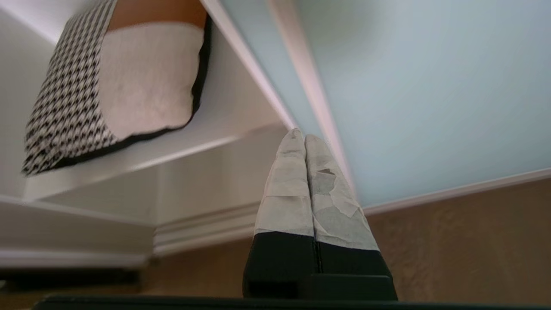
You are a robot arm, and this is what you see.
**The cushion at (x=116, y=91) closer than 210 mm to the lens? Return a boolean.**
false

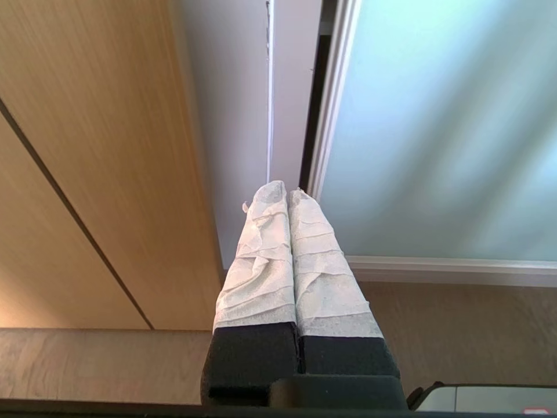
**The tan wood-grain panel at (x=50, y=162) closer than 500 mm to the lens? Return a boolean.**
true

